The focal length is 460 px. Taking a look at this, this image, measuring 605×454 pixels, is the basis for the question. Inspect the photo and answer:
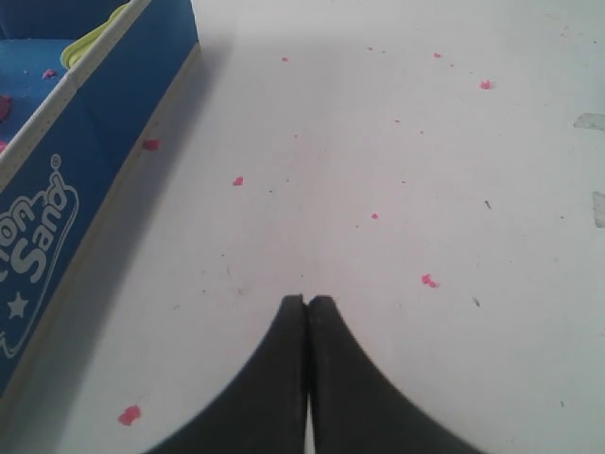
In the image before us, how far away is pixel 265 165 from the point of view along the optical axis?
34.8cm

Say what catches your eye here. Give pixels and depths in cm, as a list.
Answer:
- blue sand box (67,188): 26.8 cm

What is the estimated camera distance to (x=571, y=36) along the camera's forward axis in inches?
18.31

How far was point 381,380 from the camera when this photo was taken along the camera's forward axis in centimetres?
8.0

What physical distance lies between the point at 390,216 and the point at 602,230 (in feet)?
0.423

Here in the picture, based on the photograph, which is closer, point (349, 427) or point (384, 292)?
point (349, 427)

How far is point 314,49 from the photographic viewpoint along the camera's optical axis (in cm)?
46.6

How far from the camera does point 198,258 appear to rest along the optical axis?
28.8 cm

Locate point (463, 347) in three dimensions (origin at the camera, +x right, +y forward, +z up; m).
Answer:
(0.084, 0.241, -0.073)

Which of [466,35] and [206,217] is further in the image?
[466,35]

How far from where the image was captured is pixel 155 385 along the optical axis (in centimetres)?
23.4

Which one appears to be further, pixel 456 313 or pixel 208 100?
pixel 208 100

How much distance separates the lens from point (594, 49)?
1.460ft

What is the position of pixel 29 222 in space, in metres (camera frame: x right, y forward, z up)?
(-0.136, 0.235, -0.008)

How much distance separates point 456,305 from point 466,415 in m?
0.060

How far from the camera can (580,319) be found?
0.821 ft

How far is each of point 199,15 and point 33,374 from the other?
1.374 feet

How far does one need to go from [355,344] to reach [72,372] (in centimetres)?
20.6
